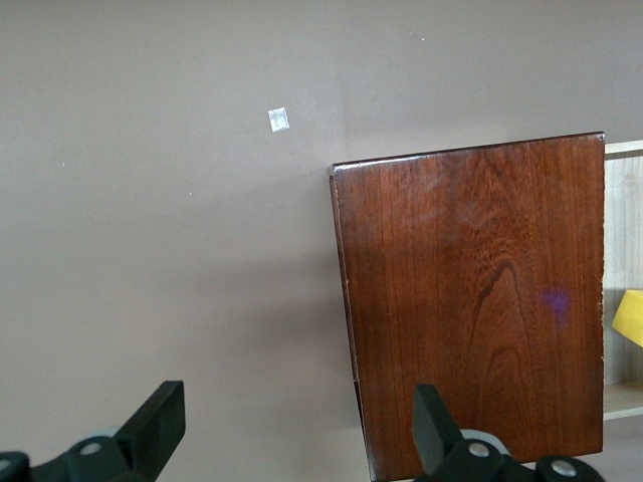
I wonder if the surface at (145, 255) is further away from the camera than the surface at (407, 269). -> Yes
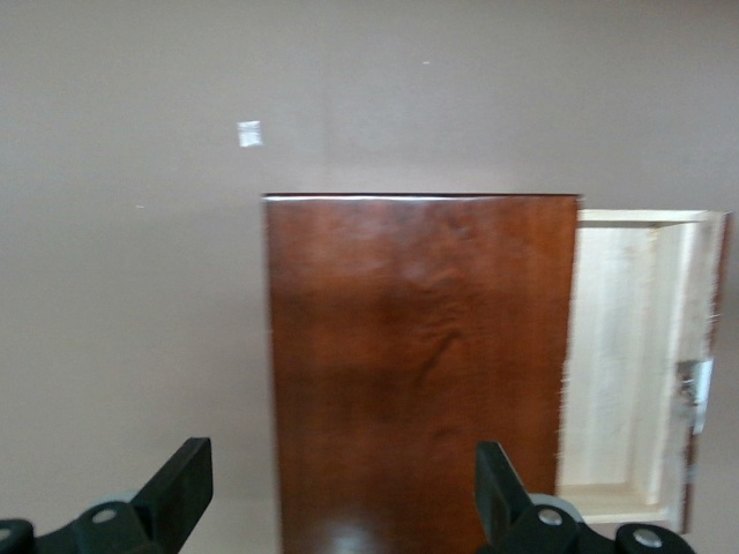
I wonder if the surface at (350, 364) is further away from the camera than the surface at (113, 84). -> No
